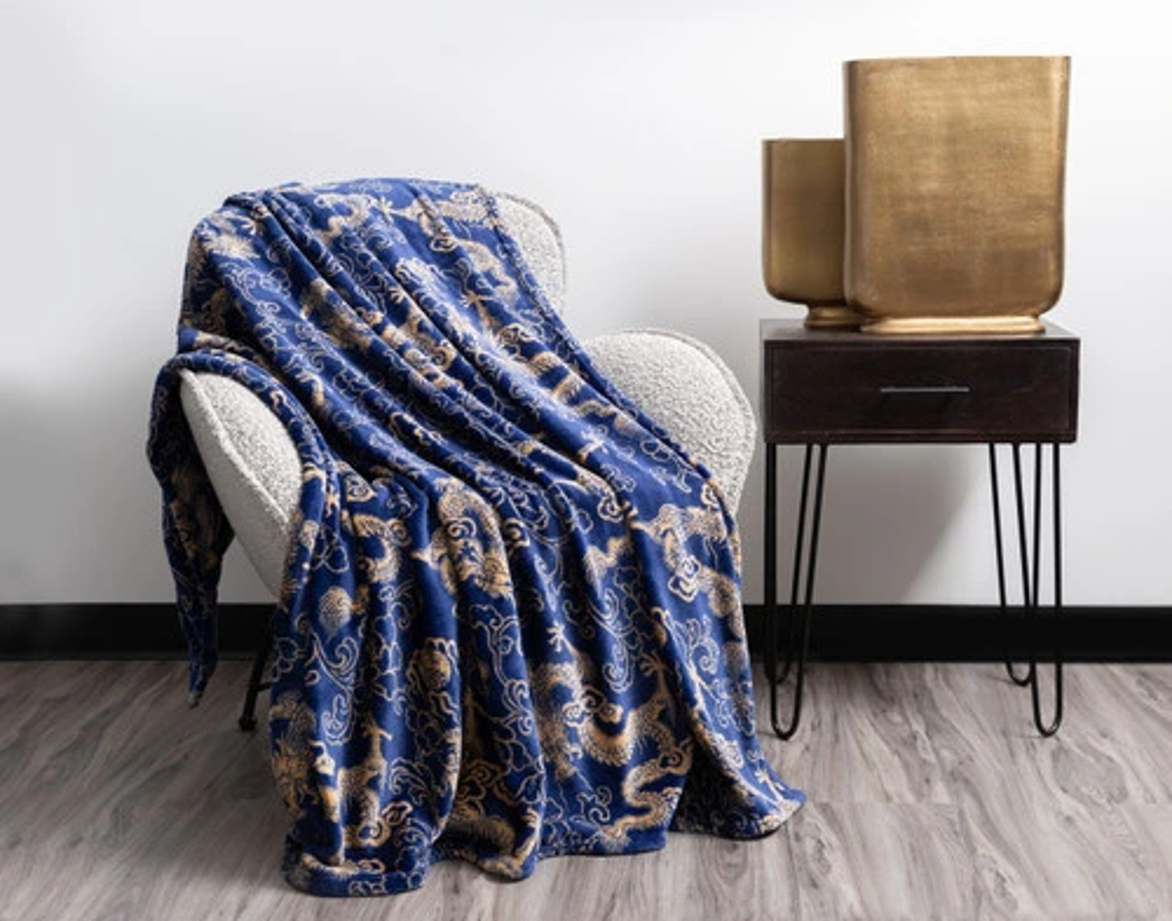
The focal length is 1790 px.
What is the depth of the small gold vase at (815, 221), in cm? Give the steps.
Endpoints: (797, 139), (813, 327)
Physical size ≈ 27.8 cm
Apparent size = √((813 - 797)² + (327 - 139)²) = 189 px
Distance from the camera = focal length × physical size / apparent size = 1790 × 27.8 / 189 = 263.3 cm
